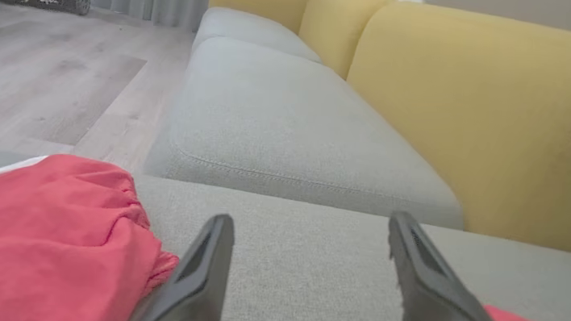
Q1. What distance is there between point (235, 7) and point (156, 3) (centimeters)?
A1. approx. 103.7 cm

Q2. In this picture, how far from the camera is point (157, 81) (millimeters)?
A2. approx. 2014 mm

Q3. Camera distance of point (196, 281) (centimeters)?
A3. approx. 8.0 cm

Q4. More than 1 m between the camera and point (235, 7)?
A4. yes

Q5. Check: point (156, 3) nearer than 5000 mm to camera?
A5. yes

